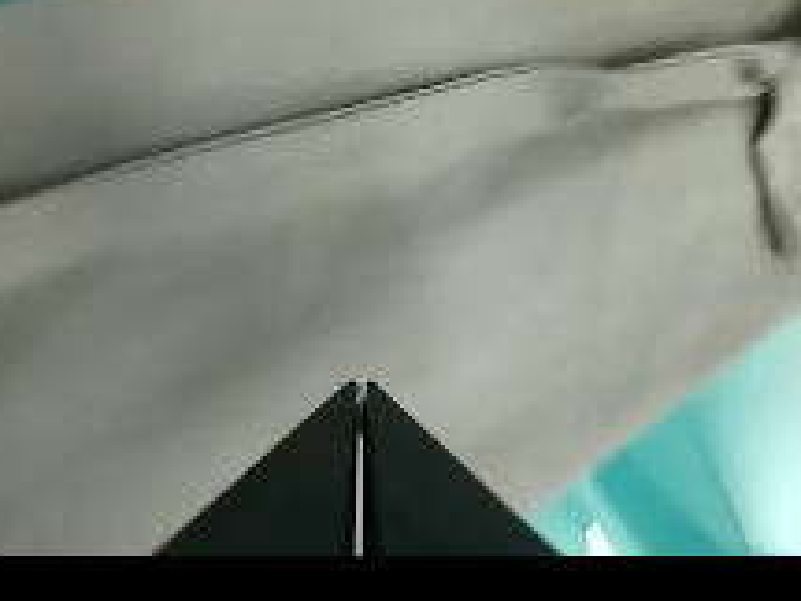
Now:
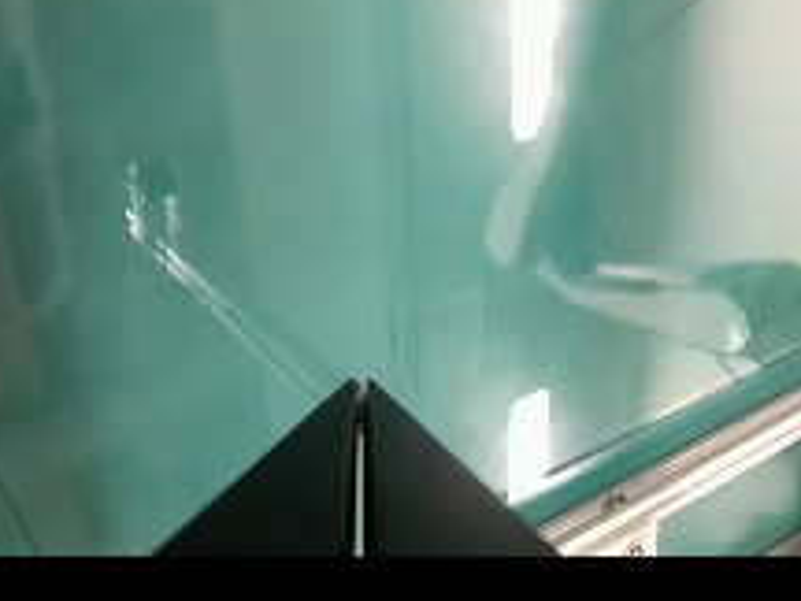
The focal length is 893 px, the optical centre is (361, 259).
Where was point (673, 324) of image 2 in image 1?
out of view
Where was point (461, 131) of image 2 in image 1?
out of view
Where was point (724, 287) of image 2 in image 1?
out of view
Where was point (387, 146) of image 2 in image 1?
out of view
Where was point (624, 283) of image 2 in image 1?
out of view
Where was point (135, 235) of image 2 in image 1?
out of view
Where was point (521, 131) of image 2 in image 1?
out of view
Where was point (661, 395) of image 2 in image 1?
out of view
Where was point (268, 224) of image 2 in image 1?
out of view
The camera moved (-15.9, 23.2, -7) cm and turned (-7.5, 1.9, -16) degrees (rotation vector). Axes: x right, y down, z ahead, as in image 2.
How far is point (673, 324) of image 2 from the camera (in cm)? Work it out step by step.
In image 1: out of view, so can't triangulate
Depth: about 45.1 cm
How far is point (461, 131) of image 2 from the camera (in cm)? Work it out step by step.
In image 1: out of view, so can't triangulate
Depth: about 34.7 cm
